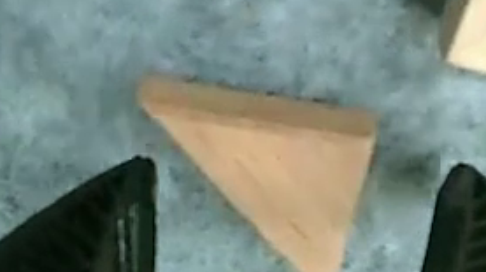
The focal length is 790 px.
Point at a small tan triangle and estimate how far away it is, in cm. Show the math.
Pixel: (267, 148)
Endpoints: (227, 198), (326, 103)
Size in the image = √((326 - 227)² + (198 - 103)²) = 137 px
Real size ≈ 2.1 cm
Depth = focal length · real size / size in the image = 790 · 2.1 / 137 = 12.1 cm
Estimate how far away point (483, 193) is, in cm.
10.8
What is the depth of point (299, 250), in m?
0.125
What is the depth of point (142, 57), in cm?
12.1
